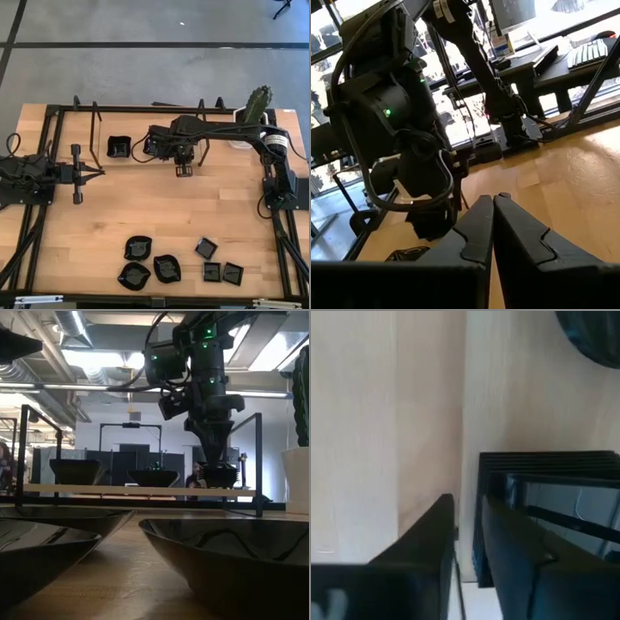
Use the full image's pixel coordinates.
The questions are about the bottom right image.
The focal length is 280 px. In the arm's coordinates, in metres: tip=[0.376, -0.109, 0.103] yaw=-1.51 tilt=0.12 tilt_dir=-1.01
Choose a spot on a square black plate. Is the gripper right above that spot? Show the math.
Square black plate: at (577, 517)
Going straight down, the gripper lands at: (439, 450)
Error right in the image ≈ 0.053 m
Error up in the image ≈ -0.008 m
Image right, in the arm's axes = (cos(yaw), sin(yaw)) = (cos(-1.51), sin(-1.51)) = (0.061, -0.998)
Image up, in the arm's axes = (-sin(yaw), cos(yaw)) = (0.998, 0.061)
Move = error right × image right + error up × image up = 0.053 × (0.061, -0.998) + (-0.008) × (0.998, 0.061) = (-0.005, -0.053) m
Goal = tip + move = (0.376, -0.109) + (-0.005, -0.053) = (0.371, -0.162) m
Distance to move = √((-0.005)² + (-0.053)²) = 0.053 m
Lined up (within 0.02 m)? 0.053 ≥ 0.02, so no
